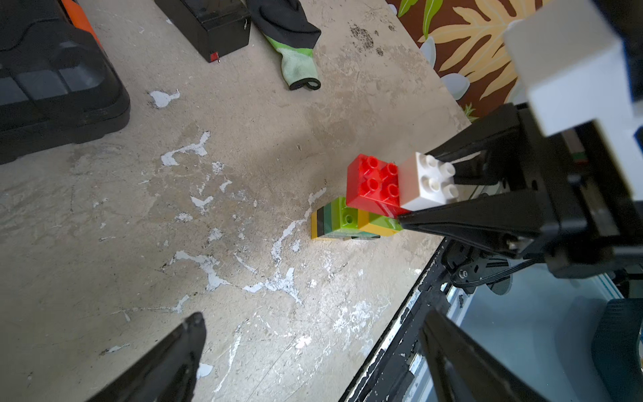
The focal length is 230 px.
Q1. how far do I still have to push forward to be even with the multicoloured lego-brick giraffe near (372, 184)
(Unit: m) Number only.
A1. 0.078

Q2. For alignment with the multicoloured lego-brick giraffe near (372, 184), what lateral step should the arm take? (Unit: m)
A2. right 0.036

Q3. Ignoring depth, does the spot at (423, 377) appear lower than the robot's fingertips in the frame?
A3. yes

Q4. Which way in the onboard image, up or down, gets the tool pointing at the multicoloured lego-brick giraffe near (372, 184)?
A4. up

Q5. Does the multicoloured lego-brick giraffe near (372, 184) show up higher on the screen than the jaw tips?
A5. yes

